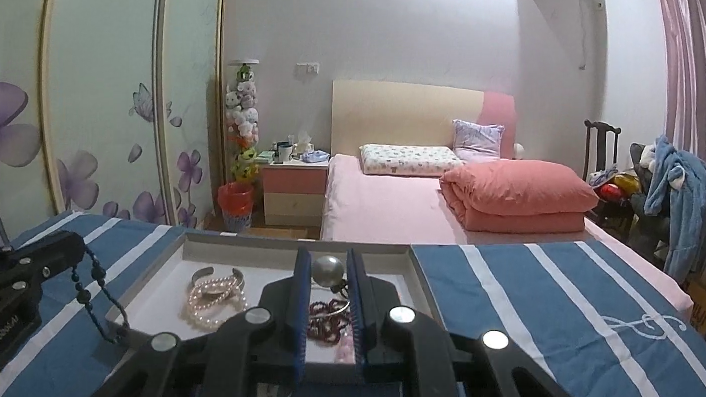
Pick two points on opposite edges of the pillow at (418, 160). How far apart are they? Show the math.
Actual size ≈ 64.0 cm
Endpoints: (361, 159), (461, 162)
Size in the image = sqrt((461 - 361)^2 + (162 - 159)^2) = 100 px
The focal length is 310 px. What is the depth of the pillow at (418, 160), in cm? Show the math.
Depth = focal length * actual size / size in the image = 310 * 64.0 / 100 = 198.4 cm
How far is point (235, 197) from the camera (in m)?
2.00
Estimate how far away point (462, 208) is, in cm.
129.1
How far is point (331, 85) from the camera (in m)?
2.21
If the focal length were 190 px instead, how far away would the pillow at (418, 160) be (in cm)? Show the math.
Depth = focal length * actual size / size in the image = 190 * 64.0 / 100 = 121.6 cm
